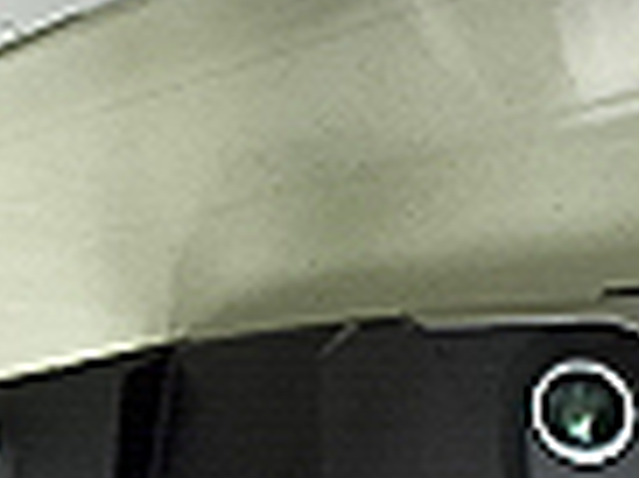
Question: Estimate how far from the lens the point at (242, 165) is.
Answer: 34.0 inches

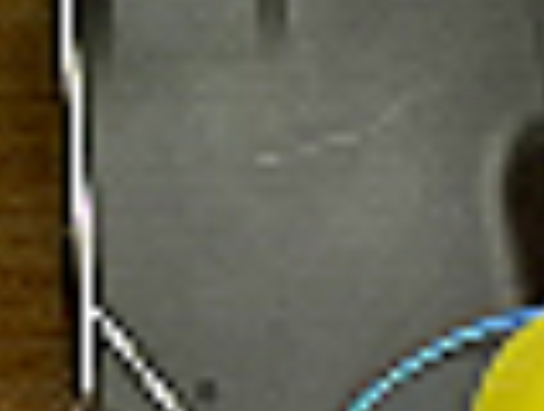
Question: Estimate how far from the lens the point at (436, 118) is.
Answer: 17.2 inches

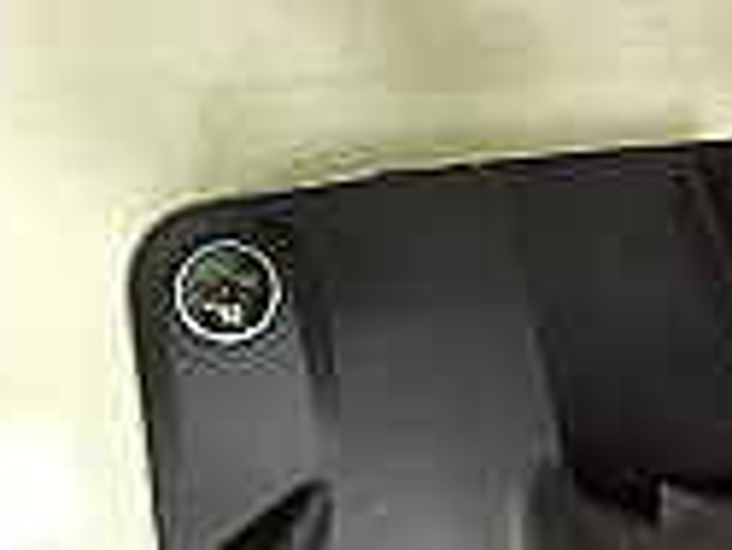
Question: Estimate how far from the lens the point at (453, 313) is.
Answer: 12.1 inches

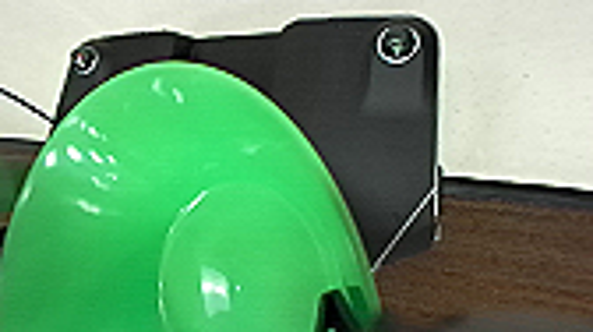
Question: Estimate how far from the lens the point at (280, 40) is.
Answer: 18.5 inches

